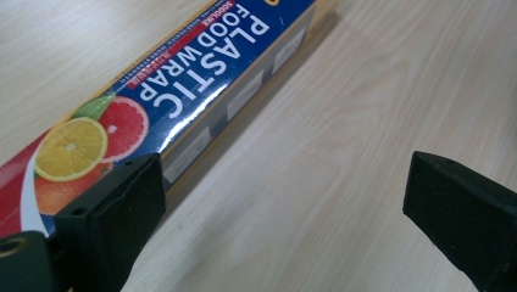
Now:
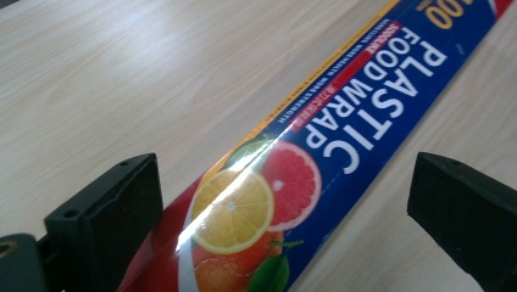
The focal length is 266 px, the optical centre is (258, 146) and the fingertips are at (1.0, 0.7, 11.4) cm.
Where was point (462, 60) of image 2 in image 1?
[282, 29]
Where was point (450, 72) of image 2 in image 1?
[271, 39]
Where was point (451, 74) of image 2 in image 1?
[271, 41]
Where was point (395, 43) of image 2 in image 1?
[228, 17]
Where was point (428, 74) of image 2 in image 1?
[252, 41]
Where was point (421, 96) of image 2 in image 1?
[243, 58]
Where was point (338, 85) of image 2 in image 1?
[173, 52]
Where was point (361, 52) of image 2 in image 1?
[197, 25]
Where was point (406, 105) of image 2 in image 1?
[229, 65]
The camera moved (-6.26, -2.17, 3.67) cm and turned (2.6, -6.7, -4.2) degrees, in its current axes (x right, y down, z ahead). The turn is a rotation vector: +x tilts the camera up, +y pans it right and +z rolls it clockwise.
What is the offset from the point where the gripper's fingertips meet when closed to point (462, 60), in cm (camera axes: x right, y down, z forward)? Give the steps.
Same point in image 1: (282, 29)
Lens distortion: small
Corrected for the turn = (282, 29) rotated by (-2.6, 6.7, 4.2) degrees = (321, 44)
Shift in x = 321 − 462 = -141 px
Pixels from centre = 321 − 258 = 63 px
Depth = (focal length × move right − pixels from centre × move ahead) / shift = (266 × (-6.26) − 63 × 3.67) / (-141) = (-1665.16 − 231.21) / (-141) = -1896.37 / (-141) = 13.4 cm
Right of the camera = (x − centre x) × depth / focal length = (462 − 258) × 13.4 / 266 = 10.3 cm
Down from the camera = (y − centre y) × depth / focal length = (60 − 146) × 13.4 / 266 = -4.3 cm
Offset = (right, down, depth) − fingertips = (10.3, -4.3, 13.4) − (1.0, 0.7, 11.4) = (9.3, -5.0, 2.0) cm
Between the fingers? no
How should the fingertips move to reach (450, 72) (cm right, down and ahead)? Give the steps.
Same point in image 1: (271, 39)
Lens distortion: small
Corrected for the turn = (271, 39) rotated by (-2.6, 6.7, 4.2) degrees = (309, 54)
Shift in x = 309 − 450 = -141 px
Pixels from centre = 309 − 258 = 51 px
Depth = (focal length × move right − pixels from centre × move ahead) / shift = (266 × (-6.26) − 51 × 3.67) / (-141) = (-1665.16 − 187.17) / (-141) = -1852.33 / (-141) = 13.1 cm
Right of the camera = (x − centre x) × depth / focal length = (450 − 258) × 13.1 / 266 = 9.5 cm
Down from the camera = (y − centre y) × depth / focal length = (72 − 146) × 13.1 / 266 = -3.6 cm
Offset = (right, down, depth) − fingertips = (9.5, -3.6, 13.1) − (1.0, 0.7, 11.4) = (8.5, -4.3, 1.7) cm
Between the fingers? no
